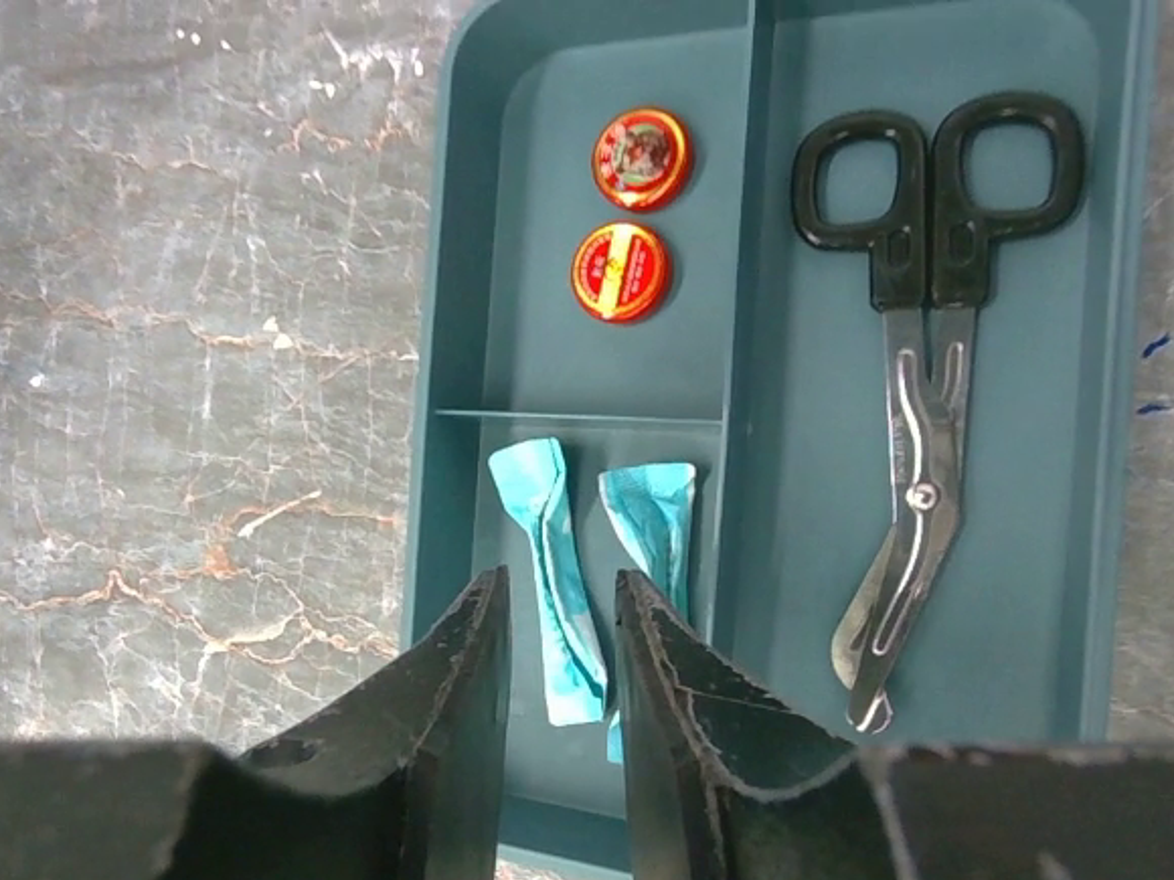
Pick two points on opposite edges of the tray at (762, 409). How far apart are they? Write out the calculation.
Real size ≈ 15.3 cm
Opposite edges: (419, 407), (1124, 451)
Apparent size = √((1124 - 419)² + (451 - 407)²) = 706 px
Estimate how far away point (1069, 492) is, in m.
0.191
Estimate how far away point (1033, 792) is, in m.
0.033
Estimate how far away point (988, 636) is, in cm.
19.6
